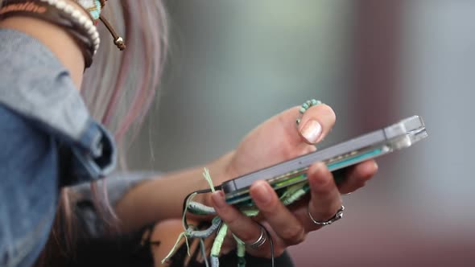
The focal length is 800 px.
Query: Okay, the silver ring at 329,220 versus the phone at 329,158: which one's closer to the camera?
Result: Looks like the phone.
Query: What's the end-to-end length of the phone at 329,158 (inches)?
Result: Approximately 4.5 in.
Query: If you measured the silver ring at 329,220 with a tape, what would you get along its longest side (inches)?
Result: I make the silver ring at 329,220 about 0.8 in.
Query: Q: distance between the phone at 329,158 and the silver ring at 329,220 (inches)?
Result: Best guess: 3.4 in.
